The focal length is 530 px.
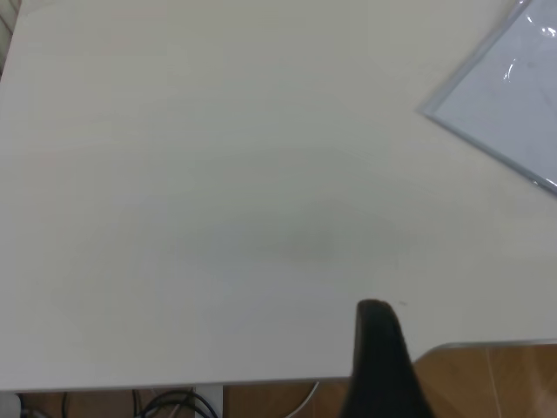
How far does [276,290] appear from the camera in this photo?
48.1cm

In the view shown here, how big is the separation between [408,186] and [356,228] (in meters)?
0.069

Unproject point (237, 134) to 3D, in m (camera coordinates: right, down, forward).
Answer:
(-0.049, -0.084, 0.554)

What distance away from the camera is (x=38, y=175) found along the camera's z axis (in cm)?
54.3

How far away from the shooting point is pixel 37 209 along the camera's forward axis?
526 millimetres

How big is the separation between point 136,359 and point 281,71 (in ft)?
1.091

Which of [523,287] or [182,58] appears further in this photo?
[182,58]

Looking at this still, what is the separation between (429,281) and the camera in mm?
479

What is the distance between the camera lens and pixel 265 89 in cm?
57.8

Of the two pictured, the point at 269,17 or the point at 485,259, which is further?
the point at 269,17

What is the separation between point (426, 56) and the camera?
1.929 feet

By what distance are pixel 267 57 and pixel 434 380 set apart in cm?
86.1

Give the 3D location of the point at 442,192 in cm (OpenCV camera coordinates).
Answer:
(15.3, -2.2, 51.7)

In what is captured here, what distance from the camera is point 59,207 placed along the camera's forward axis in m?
0.526

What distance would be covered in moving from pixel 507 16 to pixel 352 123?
0.223 m

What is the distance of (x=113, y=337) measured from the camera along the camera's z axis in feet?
1.538

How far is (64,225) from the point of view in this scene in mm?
517

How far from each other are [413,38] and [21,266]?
470mm

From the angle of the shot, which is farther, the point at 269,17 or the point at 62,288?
the point at 269,17

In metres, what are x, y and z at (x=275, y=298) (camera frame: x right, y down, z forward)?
(-0.008, 0.075, 0.478)

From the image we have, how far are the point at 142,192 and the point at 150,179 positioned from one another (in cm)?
1.6
